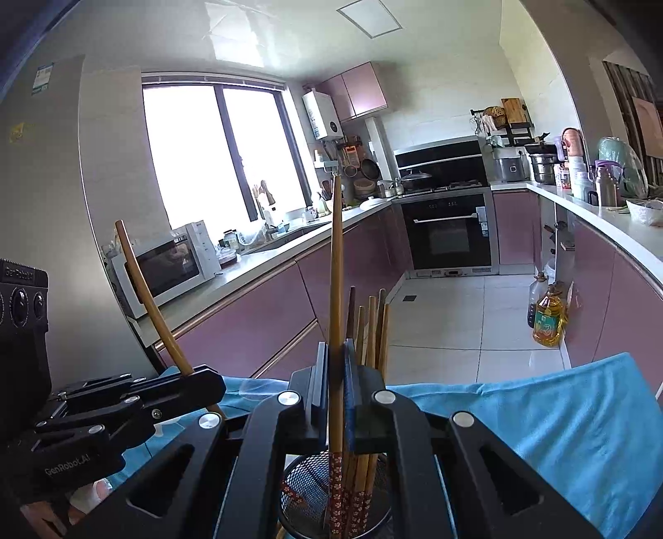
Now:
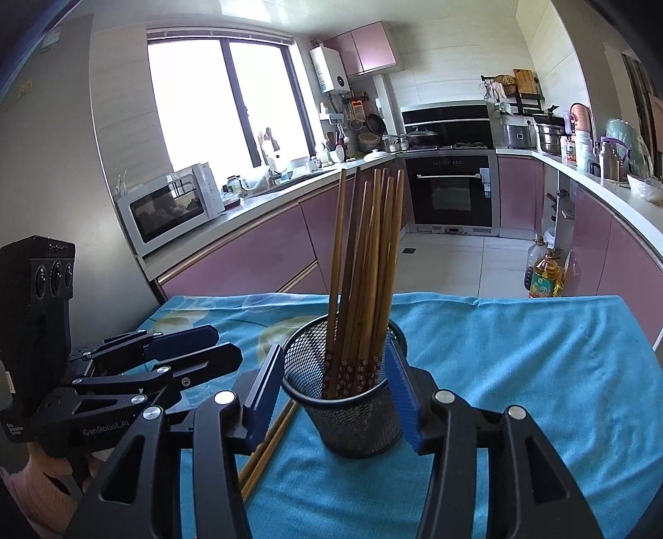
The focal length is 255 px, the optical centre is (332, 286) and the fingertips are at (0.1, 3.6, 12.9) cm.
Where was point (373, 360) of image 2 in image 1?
[367, 495]
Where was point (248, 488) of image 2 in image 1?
out of view
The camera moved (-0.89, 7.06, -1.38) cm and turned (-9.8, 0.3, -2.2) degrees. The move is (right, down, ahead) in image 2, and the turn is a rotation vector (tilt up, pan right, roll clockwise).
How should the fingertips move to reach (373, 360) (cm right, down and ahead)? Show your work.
Match in image 1: (367, 495)
Lens distortion: too large to triangulate
Depth by eye ≈ 17.3 cm
Right of the camera ≈ 2.9 cm
Down from the camera ≈ 5.2 cm
From the fingertips = (right, down, depth) − fingertips = (2.9, 5.2, 17.3) − (0.1, 3.6, 12.9) = (2.8, 1.6, 4.4) cm
Between the fingers? no
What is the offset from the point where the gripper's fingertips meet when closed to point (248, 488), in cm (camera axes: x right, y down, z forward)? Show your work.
Match in image 1: out of view, so can't triangulate
Depth by eye ≈ 16.3 cm
Right of the camera ≈ -7.4 cm
Down from the camera ≈ 17.8 cm
From the fingertips = (right, down, depth) − fingertips = (-7.4, 17.8, 16.3) − (0.1, 3.6, 12.9) = (-7.5, 14.2, 3.4) cm
Between the fingers? no
